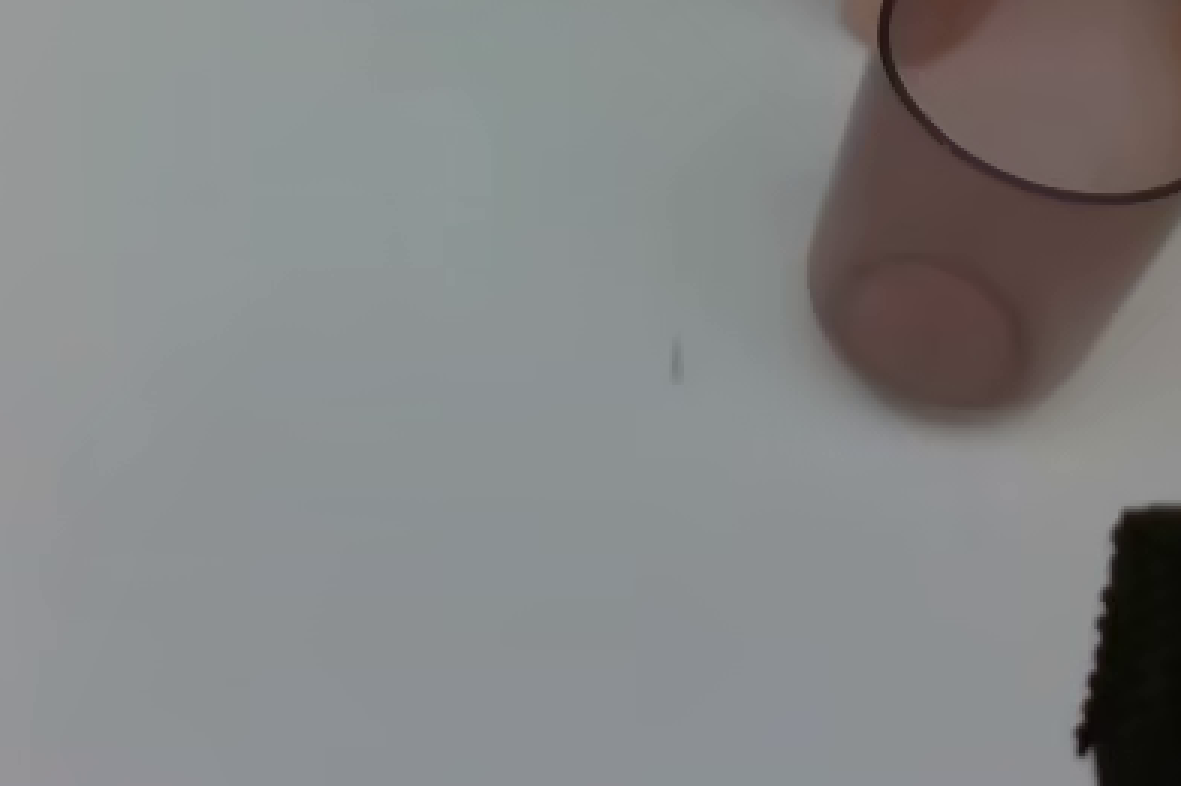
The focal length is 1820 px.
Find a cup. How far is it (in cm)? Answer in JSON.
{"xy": [1049, 106], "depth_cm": 38.0}
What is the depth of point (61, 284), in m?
0.420
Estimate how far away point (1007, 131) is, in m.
0.382
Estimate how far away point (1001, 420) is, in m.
0.413
